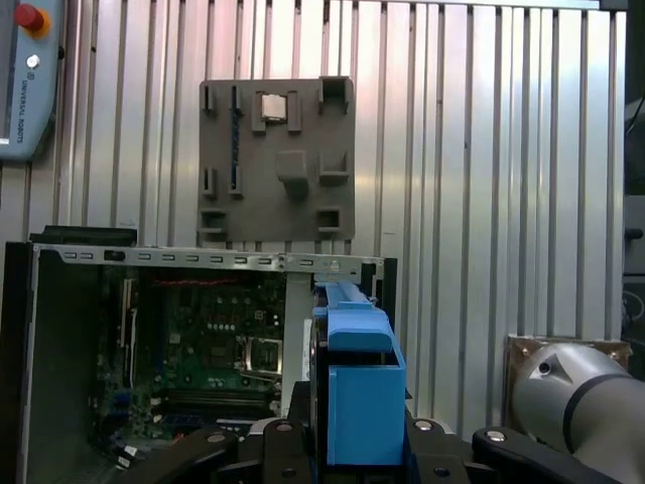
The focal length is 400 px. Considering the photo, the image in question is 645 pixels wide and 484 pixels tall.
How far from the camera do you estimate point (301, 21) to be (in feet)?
1.804

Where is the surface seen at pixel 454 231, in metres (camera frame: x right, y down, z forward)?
(0.182, -0.021, 0.543)

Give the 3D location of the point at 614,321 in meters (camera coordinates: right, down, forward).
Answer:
(0.404, 0.102, 0.543)

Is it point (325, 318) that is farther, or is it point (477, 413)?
point (477, 413)

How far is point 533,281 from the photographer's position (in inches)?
21.37

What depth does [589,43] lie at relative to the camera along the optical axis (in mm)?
553

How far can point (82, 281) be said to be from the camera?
46.9cm

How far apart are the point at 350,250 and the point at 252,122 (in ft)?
0.699

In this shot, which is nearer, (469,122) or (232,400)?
(232,400)

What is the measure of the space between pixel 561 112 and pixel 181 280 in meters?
0.559

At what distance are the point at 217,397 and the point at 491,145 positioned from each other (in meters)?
0.497

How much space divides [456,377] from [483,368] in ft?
0.128

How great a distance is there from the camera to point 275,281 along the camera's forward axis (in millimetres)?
521

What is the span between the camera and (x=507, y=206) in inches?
21.45

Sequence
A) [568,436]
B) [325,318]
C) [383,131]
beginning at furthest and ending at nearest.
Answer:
1. [383,131]
2. [568,436]
3. [325,318]

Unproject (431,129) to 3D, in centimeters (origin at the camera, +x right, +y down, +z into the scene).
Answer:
(15.3, -16.0, 54.7)

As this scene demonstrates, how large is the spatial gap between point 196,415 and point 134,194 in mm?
304

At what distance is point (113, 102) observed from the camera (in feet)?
1.789

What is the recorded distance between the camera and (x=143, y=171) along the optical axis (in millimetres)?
545

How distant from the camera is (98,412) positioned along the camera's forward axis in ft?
1.668

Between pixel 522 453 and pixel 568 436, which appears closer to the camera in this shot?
pixel 522 453

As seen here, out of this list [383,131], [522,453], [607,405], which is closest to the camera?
[522,453]

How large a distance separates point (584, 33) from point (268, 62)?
44.3 cm
